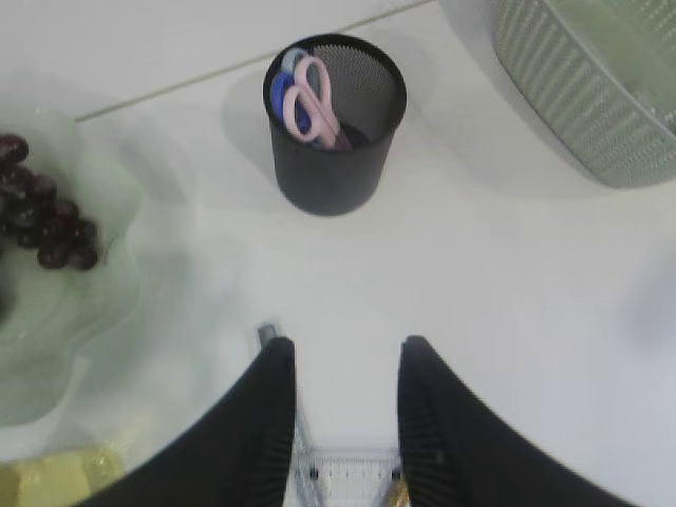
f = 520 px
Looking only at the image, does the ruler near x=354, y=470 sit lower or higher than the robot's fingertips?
Lower.
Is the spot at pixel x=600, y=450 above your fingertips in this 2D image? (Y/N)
N.
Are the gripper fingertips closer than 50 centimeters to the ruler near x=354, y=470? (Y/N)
Y.
